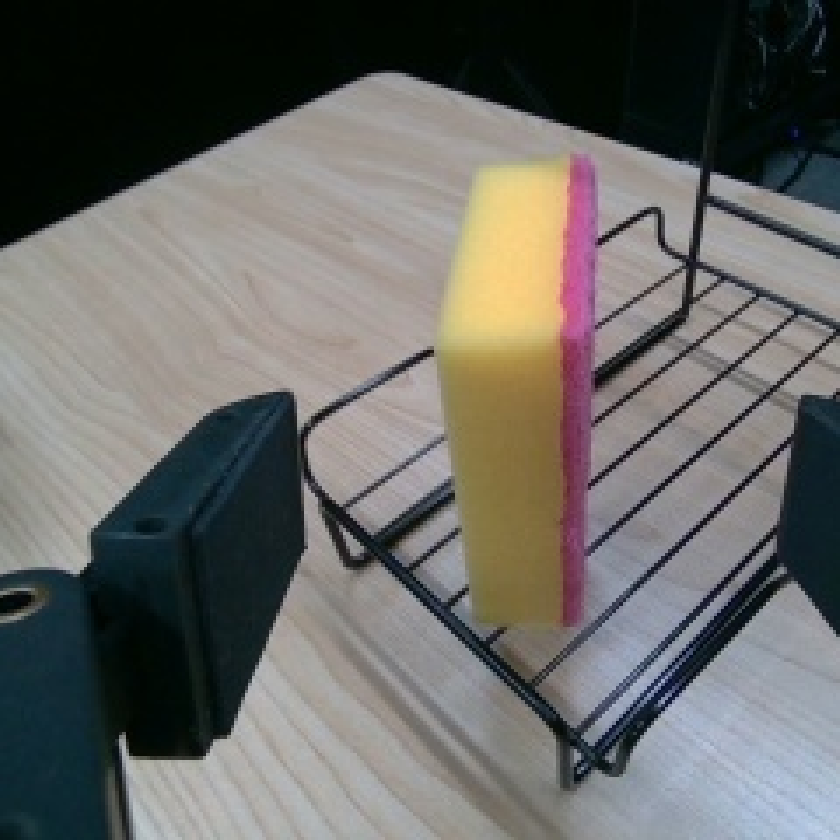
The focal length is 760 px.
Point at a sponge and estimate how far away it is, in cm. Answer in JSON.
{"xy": [519, 397], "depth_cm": 14.7}
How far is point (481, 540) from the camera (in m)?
0.18
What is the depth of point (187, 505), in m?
0.07
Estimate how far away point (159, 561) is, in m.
0.07
